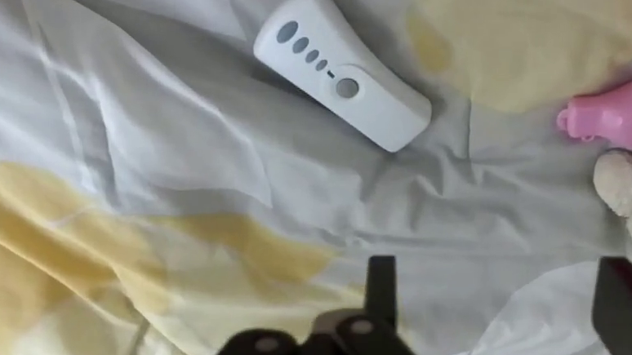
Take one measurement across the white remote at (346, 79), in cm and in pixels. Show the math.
Physical size: about 12.9 cm
Endpoints: (276, 9), (409, 142)
Apparent size = sqrt((409 - 276)^2 + (142 - 9)^2) = 188 px
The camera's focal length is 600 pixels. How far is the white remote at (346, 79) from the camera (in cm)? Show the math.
Depth = focal length * physical size / apparent size = 600 * 12.9 / 188 = 41.2 cm
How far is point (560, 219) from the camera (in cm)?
49.3
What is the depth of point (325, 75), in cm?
39.5
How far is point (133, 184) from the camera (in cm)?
39.6
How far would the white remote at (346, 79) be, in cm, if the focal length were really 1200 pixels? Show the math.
Depth = focal length * physical size / apparent size = 1200 * 12.9 / 188 = 82.3 cm
